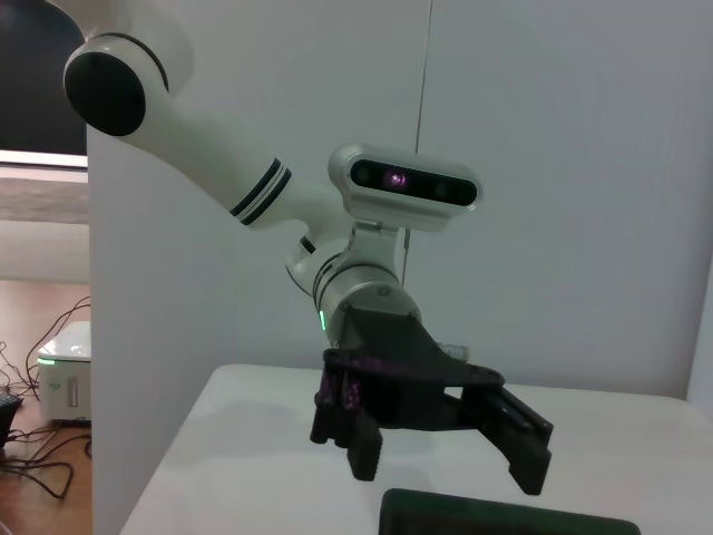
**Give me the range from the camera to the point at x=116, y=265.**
82.7 cm.

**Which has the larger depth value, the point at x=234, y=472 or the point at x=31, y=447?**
The point at x=31, y=447.

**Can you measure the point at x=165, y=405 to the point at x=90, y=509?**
116.3 cm.

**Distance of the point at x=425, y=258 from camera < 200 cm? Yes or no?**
Yes.

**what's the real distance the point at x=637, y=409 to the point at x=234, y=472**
49.2 cm.

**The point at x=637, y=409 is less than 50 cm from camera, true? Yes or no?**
No.

